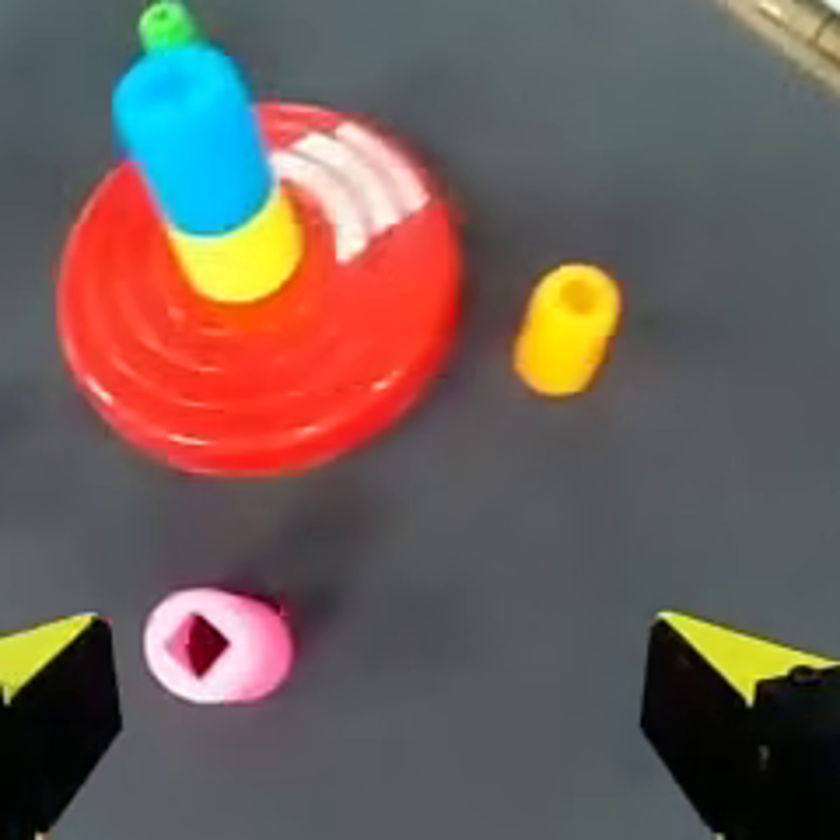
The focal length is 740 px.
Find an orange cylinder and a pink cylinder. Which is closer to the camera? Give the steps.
Orange cylinder: at (568, 330), depth ≈ 24.9 cm
Pink cylinder: at (232, 663), depth ≈ 20.3 cm
Comparison: 20.3 < 24.9
Closer: pink cylinder
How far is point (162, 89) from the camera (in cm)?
20.2
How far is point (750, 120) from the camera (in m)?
0.34
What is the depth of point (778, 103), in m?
0.35
